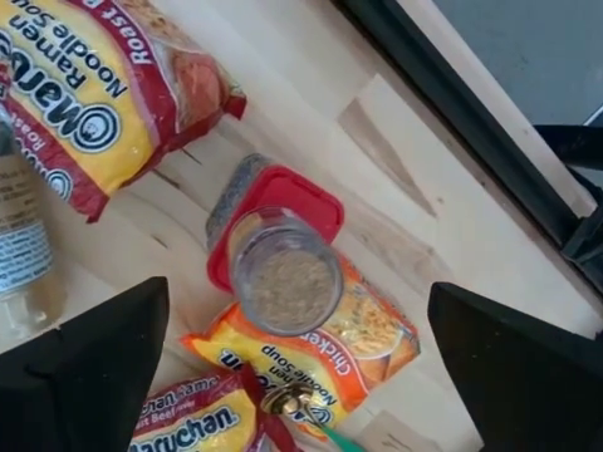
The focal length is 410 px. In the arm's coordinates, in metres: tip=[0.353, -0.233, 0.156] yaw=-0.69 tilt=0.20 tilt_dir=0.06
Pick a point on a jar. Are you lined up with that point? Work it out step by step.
Jar: pixel (283, 266)
Spot straight below the gripper: (281, 261)
Gap right in the image: about 0.001 m
Gap up in the image: about -0.002 m
Image right, in the arm's axes = (cos(yaw), sin(yaw)) = (cos(-0.69), sin(-0.69)) = (0.771, -0.637)
Image up, in the arm's axes = (-sin(yaw), cos(yaw)) = (0.637, 0.771)
Move = gap right * image right + gap up * image up = 0.001 * (0.771, -0.637) + (-0.002) * (0.637, 0.771) = (-0.001, -0.002) m
New position = tip + move = (0.353, -0.233) + (-0.001, -0.002) = (0.352, -0.235) m
Length of the move = sqrt((-0.001)^2 + (-0.002)^2) = 0.002 m
Lined up (within 0.02 m)? 0.002 < 0.02, so yes
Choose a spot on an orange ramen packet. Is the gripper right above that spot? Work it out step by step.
Orange ramen packet: pixel (358, 332)
Spot straight below the gripper: (281, 261)
Gap right in the image: about 0.075 m
Gap up in the image: about -0.087 m
Image right, in the arm's axes = (cos(yaw), sin(yaw)) = (cos(-0.69), sin(-0.69)) = (0.771, -0.637)
Image up, in the arm's axes = (-sin(yaw), cos(yaw)) = (0.637, 0.771)
Move = gap right * image right + gap up * image up = 0.075 * (0.771, -0.637) + (-0.087) * (0.637, 0.771) = (0.002, -0.115) m
New position = tip + move = (0.353, -0.233) + (0.002, -0.115) = (0.355, -0.348) m
Length of the move = sqrt(0.002^2 + (-0.115)^2) = 0.115 m
Lined up (within 0.02 m)? 0.115 >= 0.02, so no
